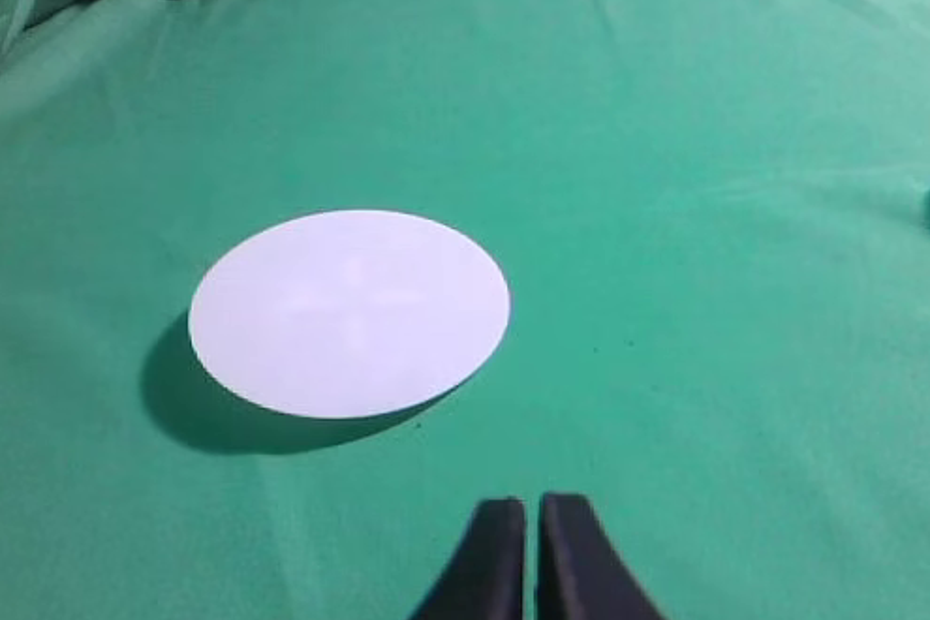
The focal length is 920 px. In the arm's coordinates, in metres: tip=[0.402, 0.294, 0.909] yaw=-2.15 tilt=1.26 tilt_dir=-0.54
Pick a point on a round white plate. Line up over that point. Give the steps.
Round white plate: pixel (341, 312)
Spot straight below the gripper: below the picture
Gap right in the picture ≈ -0.083 m
Gap up in the picture ≈ 0.198 m
Picture right, in the arm's axes = (cos(yaw), sin(yaw)) = (cos(-2.15), sin(-2.15)) = (-0.547, -0.837)
Picture up, in the arm's axes = (-sin(yaw), cos(yaw)) = (0.837, -0.547)
Move = gap right * picture right + gap up * picture up = -0.083 * (-0.547, -0.837) + 0.198 * (0.837, -0.547) = (0.211, -0.039) m
New position = tip + move = (0.402, 0.294) + (0.211, -0.039) = (0.613, 0.255) m
Length of the move = sqrt(0.211^2 + (-0.039)^2) = 0.215 m
Already lined up (within 0.02 m)? 0.215 >= 0.02, so no
